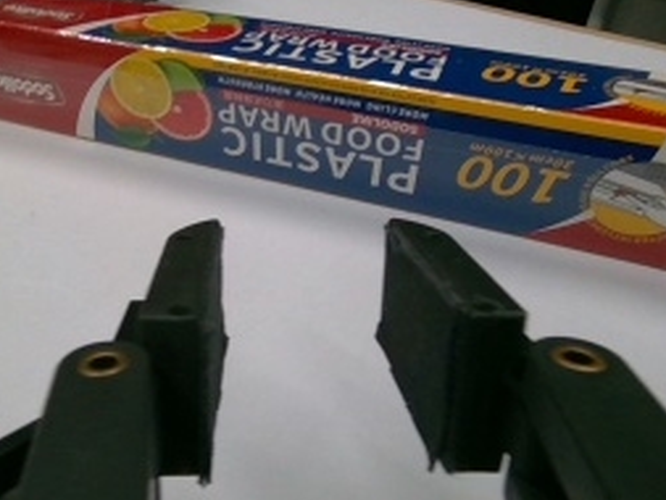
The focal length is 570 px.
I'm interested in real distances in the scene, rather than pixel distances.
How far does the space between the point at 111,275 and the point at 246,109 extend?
0.09m

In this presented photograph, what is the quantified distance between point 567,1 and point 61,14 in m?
1.63

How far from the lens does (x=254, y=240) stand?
0.23 meters

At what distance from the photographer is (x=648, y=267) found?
24.0 cm

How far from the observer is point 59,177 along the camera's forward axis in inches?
9.79

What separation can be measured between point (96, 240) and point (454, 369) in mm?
180

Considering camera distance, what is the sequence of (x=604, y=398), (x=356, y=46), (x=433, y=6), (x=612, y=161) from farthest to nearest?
1. (x=433, y=6)
2. (x=356, y=46)
3. (x=612, y=161)
4. (x=604, y=398)

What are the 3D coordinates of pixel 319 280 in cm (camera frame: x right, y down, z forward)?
(-0.6, 1.1, 21.7)

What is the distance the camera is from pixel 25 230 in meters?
0.22

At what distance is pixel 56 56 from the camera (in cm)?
24.6

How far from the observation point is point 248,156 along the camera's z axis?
0.25 meters

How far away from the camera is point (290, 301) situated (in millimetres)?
208

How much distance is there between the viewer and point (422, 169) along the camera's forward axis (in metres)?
0.23

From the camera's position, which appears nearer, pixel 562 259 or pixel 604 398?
pixel 604 398

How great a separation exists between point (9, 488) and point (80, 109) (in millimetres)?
236

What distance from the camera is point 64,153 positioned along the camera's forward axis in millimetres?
262

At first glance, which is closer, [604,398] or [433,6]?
[604,398]

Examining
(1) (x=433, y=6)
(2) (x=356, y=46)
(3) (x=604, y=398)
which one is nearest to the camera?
(3) (x=604, y=398)

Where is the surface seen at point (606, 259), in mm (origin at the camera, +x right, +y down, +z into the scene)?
(107, 3, 243)

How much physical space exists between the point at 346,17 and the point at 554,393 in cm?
40.4

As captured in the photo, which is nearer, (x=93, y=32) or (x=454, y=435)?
(x=454, y=435)

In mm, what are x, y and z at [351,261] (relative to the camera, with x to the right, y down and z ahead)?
(6, 4, 227)

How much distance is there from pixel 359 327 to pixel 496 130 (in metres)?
0.09
